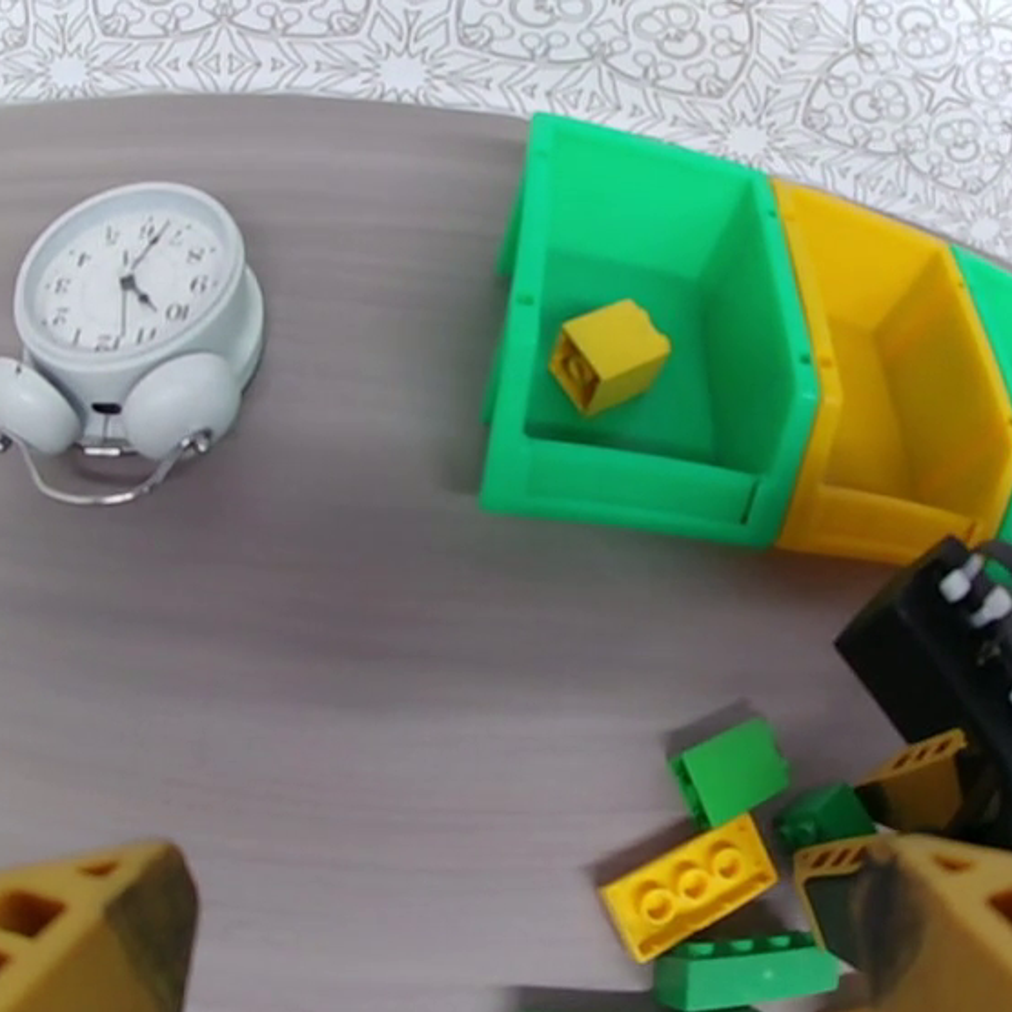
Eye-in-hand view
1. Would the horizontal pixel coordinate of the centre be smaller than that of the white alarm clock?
No
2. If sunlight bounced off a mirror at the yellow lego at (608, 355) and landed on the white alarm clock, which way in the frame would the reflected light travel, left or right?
Left
